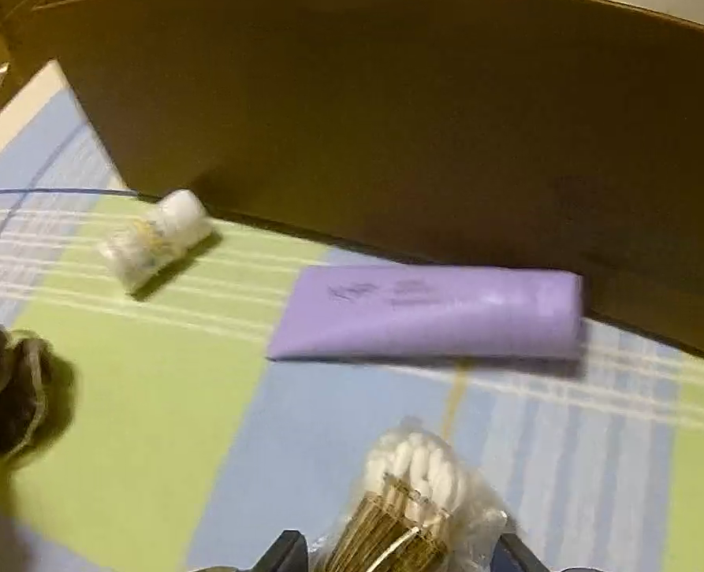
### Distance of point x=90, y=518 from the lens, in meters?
I'd say 0.185 m.

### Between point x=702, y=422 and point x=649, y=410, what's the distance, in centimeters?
That's roughly 2.0 cm.

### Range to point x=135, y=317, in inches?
Close to 9.7 in.

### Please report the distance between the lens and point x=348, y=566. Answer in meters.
0.123 m from the camera.

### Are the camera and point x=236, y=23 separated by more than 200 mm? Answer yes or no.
No

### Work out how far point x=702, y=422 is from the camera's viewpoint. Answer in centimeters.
16.8 cm, roughly.

